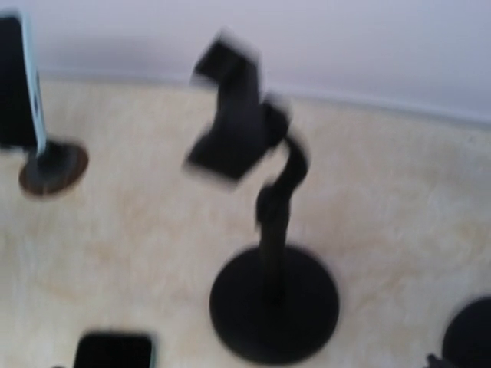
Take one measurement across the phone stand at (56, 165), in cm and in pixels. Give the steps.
True size ≈ 8.8 cm
Edges: (25, 191), (80, 146)
Size in pixels = √((80 - 25)² + (191 - 146)²) = 71 px
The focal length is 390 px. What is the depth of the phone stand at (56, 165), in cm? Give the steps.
Depth = focal length · true size / size in pixels = 390 · 8.8 / 71 = 48.3 cm
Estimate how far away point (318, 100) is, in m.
0.535
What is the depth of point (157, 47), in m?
0.562
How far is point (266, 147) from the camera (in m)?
0.153
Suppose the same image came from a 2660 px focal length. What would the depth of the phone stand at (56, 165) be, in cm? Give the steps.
Depth = focal length · true size / size in pixels = 2660 · 8.8 / 71 = 329.7 cm
